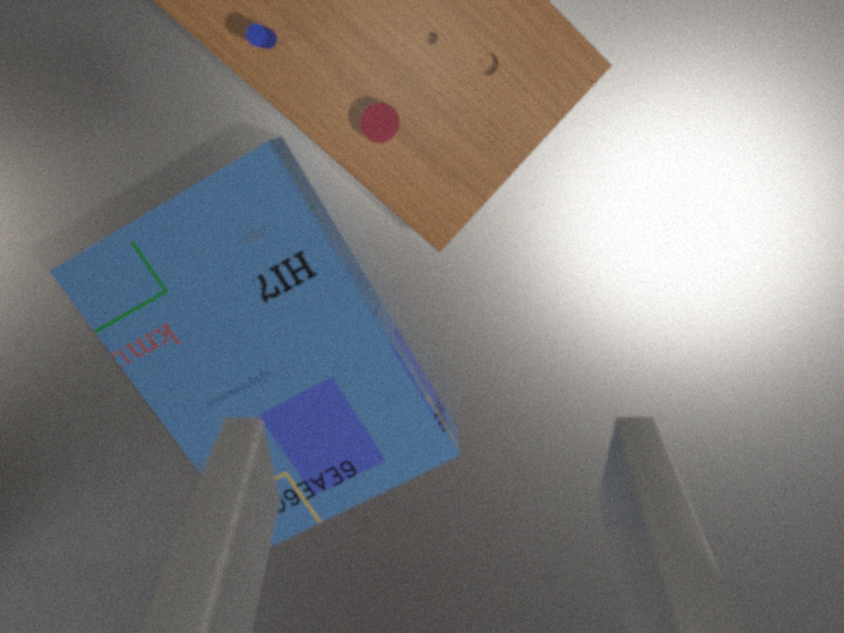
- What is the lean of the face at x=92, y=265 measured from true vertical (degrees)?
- 90 degrees
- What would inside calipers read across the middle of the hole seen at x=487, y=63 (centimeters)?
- 1 cm
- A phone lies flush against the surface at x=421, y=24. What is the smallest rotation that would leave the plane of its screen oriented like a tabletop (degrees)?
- 0 degrees
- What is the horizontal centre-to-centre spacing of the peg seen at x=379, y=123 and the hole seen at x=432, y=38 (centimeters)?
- 4 cm
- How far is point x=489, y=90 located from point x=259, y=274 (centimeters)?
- 13 cm
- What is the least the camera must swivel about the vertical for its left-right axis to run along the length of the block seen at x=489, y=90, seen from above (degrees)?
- 42 degrees
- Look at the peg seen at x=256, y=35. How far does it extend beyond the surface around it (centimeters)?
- 2 cm
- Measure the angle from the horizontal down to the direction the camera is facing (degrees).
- 72 degrees
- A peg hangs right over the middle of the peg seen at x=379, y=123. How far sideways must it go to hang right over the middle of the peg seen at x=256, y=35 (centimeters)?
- 6 cm
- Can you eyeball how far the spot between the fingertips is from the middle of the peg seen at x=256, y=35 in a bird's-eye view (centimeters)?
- 10 cm
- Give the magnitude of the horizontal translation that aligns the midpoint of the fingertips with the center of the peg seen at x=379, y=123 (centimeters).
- 5 cm
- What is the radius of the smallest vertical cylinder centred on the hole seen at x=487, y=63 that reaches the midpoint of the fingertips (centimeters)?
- 7 cm
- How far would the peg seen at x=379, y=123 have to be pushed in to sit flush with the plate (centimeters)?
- 1 cm
